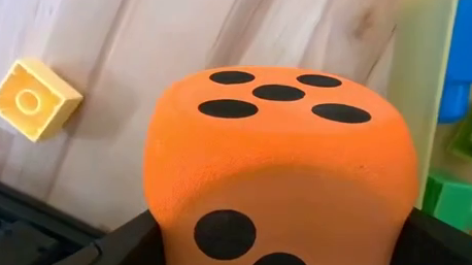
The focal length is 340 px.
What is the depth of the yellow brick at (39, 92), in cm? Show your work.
Actual size ~ 3.7 cm
Edge pixels: (13, 126), (55, 73)
Size in pixels = sqrt((55 - 13)**2 + (126 - 73)**2) = 68 px
Depth = focal length * actual size / size in pixels = 340 * 3.7 / 68 = 18.5 cm
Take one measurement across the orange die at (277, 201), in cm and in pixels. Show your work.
Actual size ~ 7.0 cm
Edge pixels: (147, 201), (414, 201)
Size in pixels = 414 - 147 = 267 px
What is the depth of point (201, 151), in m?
0.08
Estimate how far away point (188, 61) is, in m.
0.19
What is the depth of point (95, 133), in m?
0.20
